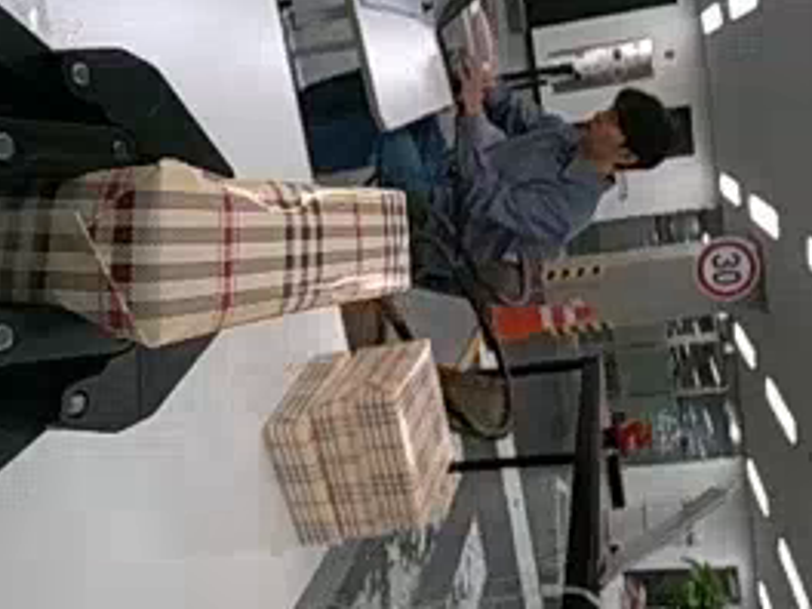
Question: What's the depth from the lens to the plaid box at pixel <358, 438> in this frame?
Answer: 17.6 inches.

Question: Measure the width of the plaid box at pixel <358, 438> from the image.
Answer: 5.1 inches.

